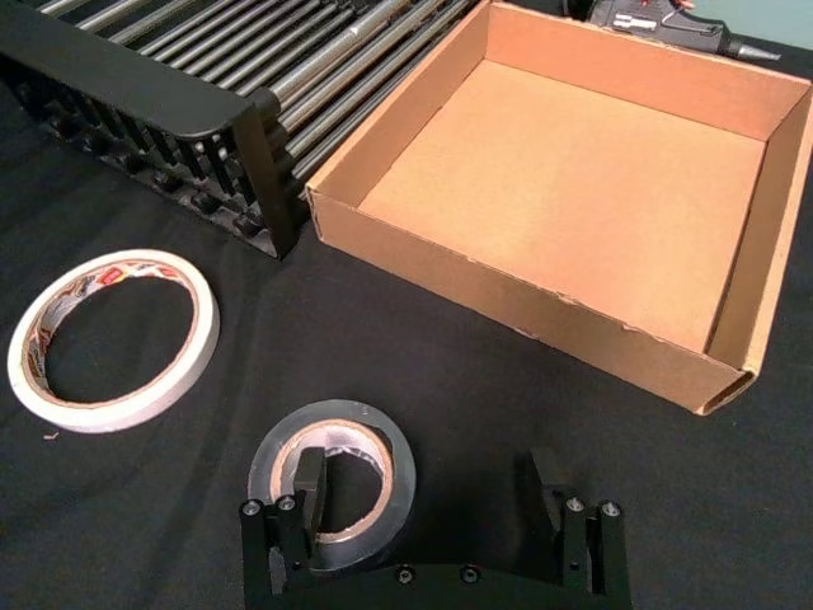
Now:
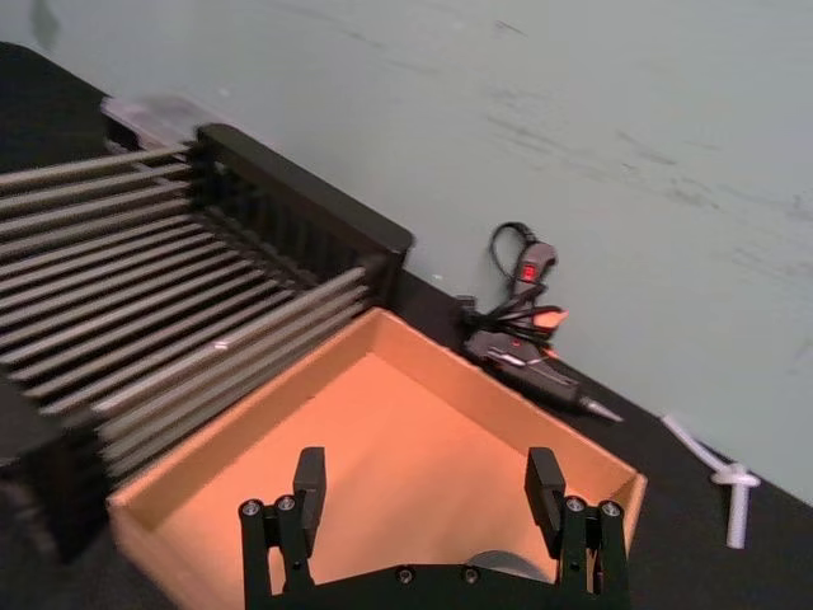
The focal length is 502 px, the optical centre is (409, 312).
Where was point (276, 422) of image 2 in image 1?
[417, 130]
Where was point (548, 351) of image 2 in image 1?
[682, 2]
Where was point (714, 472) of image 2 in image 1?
out of view
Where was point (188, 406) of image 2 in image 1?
[341, 105]
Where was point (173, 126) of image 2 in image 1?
out of view
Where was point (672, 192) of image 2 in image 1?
out of view
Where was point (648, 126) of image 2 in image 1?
out of view
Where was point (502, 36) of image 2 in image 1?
out of view
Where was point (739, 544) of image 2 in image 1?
out of view
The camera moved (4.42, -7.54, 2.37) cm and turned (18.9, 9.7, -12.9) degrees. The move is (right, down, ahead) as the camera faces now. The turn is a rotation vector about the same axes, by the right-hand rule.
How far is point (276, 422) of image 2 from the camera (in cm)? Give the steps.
In image 1: (417, 130)
Lens distortion: small
With the camera's turn undone = (417, 130) rotated by (-18.9, -9.7, 12.9) degrees = (354, 298)
Parallax in y = 298 − 422 = -124 px
Pixels from centre = 298 − 312 = -14 px
Depth = (focal length × move down − pixels from centre × move ahead) / parallax = (502 × (-7.54) − (-14) × 2.37) / (-124) = (-3785.08 − (-33.18)) / (-124) = -3751.9 / (-124) = 30.3 cm
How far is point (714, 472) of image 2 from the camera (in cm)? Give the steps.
In image 1: out of view, so can't triangulate
Depth by eye ≈ 35.8 cm
